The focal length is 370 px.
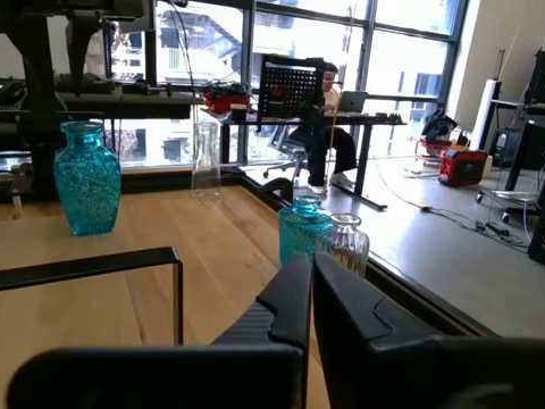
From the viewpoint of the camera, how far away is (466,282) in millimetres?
2279

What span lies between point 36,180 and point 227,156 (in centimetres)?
238.3

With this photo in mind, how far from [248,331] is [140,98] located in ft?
3.867

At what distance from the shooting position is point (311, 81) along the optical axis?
8.810 feet

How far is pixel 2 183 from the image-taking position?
26.90 inches

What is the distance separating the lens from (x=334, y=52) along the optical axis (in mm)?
4651

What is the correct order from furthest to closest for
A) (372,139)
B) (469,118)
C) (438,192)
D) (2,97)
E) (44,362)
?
(469,118), (372,139), (438,192), (2,97), (44,362)

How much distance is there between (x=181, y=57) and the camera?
3.662 metres

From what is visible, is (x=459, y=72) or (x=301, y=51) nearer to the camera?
(x=301, y=51)

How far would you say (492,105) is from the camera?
477.0 centimetres

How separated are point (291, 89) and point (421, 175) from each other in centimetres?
278.5

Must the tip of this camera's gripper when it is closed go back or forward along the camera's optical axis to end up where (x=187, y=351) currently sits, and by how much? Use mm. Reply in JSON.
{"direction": "back", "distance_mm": 74}

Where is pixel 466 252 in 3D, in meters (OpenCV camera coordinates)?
(1.434, 0.358, 2.701)

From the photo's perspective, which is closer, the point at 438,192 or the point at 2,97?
the point at 2,97

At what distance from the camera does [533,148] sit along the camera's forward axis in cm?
374.8

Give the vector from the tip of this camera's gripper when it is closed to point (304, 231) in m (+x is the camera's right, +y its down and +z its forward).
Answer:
(0.027, 0.013, 0.334)

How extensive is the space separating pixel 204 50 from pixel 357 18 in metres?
2.088

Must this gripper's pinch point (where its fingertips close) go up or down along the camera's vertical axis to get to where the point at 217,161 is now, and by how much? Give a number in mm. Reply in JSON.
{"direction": "up", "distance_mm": 104}

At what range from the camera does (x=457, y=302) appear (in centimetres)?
206.0

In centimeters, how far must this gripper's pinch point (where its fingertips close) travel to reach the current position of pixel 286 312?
4.2

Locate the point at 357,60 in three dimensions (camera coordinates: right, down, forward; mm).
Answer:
(1114, -1889, 4831)

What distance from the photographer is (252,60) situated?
4.101 m

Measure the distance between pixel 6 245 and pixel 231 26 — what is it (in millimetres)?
3950

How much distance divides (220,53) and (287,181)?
352.3cm

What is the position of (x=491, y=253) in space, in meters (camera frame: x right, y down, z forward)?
(1.626, 0.368, 2.705)

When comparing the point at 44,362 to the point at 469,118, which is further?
the point at 469,118

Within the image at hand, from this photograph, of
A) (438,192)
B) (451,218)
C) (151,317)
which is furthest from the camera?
(438,192)
